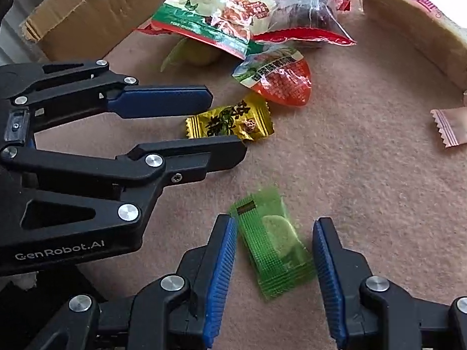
Give me the range from the camera to the green candy at x=277, y=246. In cm, please. Answer in JSON. -> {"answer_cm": 12.3}
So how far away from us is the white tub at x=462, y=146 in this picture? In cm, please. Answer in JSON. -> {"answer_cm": null}
